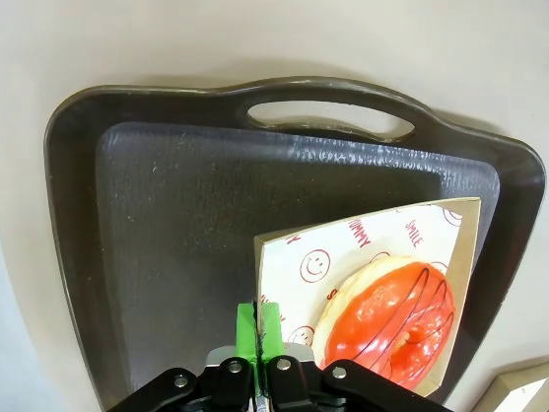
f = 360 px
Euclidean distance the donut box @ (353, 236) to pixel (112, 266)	15.1 cm
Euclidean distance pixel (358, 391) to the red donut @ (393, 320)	8.3 cm
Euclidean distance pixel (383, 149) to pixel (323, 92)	6.5 cm
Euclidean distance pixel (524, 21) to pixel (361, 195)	17.2 cm
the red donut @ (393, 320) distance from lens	16.1 cm
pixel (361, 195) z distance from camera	21.0 cm
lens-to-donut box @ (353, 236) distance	16.1 cm
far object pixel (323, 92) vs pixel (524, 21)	Pixel (524, 21)
